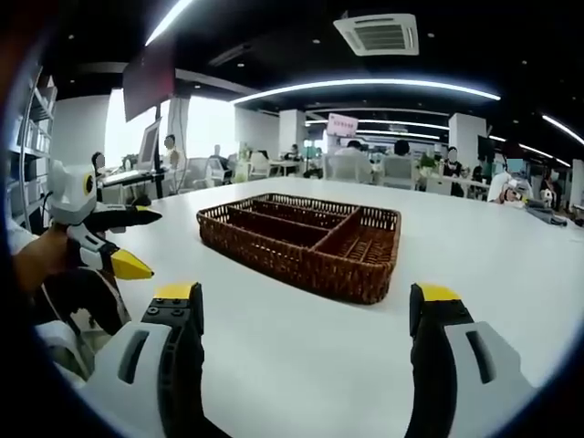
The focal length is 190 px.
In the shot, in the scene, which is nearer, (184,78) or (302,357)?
(302,357)

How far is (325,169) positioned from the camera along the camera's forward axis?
2.47 metres

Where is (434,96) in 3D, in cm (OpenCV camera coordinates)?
(295.0, -239.1, 304.6)

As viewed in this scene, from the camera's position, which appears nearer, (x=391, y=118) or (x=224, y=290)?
(x=224, y=290)

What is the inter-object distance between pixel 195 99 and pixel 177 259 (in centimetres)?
501.3

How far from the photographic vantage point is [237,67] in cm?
328.6

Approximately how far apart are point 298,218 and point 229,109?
5.39 m

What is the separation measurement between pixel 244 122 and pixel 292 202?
5.39 meters

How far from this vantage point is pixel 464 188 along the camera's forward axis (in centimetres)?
214.9

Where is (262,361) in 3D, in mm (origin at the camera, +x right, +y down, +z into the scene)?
(-34, 134, 120)

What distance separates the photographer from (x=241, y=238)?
27.1 cm

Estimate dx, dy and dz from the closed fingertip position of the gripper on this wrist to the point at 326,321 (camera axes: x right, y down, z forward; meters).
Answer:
(0.014, 0.067, 0.045)

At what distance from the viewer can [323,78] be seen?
11.945ft

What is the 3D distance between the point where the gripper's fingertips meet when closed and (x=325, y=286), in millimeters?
97

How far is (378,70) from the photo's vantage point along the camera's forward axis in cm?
281.4

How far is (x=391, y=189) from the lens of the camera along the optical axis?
101.8 cm

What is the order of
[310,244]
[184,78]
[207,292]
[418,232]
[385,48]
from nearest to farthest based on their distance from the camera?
[207,292] < [310,244] < [418,232] < [385,48] < [184,78]

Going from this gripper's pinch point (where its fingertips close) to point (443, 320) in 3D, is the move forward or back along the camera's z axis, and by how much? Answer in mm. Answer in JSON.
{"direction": "back", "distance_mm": 71}

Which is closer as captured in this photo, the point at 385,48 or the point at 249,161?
the point at 385,48

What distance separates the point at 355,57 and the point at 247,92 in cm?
290.1

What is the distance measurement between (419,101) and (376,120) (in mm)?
1516

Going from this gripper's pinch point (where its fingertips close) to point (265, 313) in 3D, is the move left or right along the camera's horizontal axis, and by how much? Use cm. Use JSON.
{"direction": "left", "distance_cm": 5.1}

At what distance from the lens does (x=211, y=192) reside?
81.5 cm

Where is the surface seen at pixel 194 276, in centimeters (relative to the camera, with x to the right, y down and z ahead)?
(-15.1, 10.3, 22.7)

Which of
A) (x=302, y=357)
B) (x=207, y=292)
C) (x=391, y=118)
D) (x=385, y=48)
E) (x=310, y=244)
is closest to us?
(x=302, y=357)

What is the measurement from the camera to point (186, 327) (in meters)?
0.06

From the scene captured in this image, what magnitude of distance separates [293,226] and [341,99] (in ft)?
17.69
